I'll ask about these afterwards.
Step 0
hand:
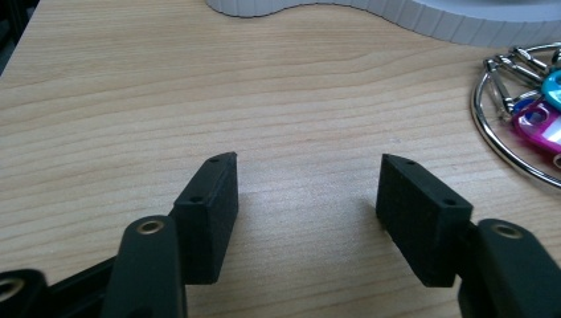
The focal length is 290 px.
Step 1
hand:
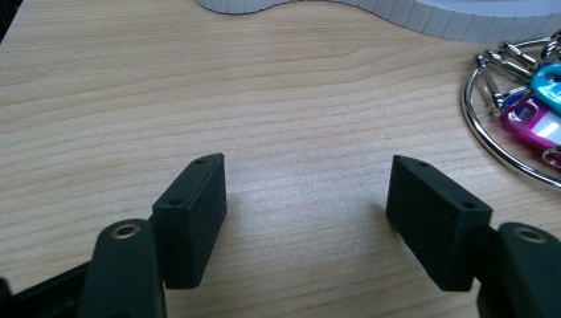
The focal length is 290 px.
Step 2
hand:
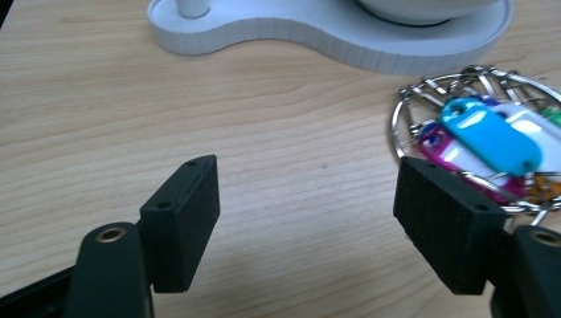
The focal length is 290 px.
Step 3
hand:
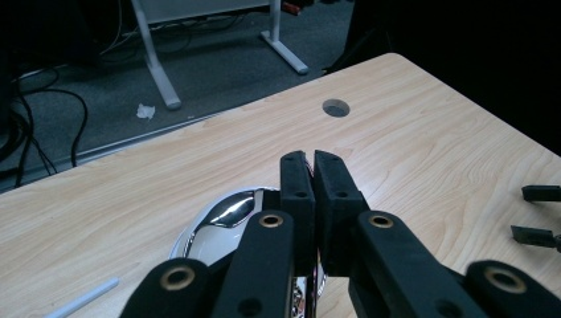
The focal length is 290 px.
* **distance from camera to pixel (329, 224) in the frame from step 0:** 10.7 cm
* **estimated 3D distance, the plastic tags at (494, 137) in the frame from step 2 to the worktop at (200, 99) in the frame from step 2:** 15.1 cm
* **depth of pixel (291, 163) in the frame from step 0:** 11.9 cm
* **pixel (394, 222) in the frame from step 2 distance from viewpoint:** 13.1 cm
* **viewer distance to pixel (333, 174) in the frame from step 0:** 11.7 cm
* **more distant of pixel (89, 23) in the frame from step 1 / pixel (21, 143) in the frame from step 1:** Pixel (89, 23) in the frame from step 1
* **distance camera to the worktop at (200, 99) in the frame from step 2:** 16.5 cm
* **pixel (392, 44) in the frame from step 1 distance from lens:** 15.4 cm
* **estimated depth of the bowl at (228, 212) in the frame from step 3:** 23.8 cm
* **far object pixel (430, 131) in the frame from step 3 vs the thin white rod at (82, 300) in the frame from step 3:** Pixel (430, 131) in the frame from step 3
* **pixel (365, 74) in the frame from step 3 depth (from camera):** 58.7 cm
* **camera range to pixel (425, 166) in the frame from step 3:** 44.2 cm
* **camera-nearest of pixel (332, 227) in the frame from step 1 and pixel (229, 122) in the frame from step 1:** Pixel (332, 227) in the frame from step 1
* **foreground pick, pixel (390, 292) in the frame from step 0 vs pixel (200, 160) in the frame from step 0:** Pixel (390, 292) in the frame from step 0
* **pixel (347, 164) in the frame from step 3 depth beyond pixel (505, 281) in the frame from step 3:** 37.8 cm
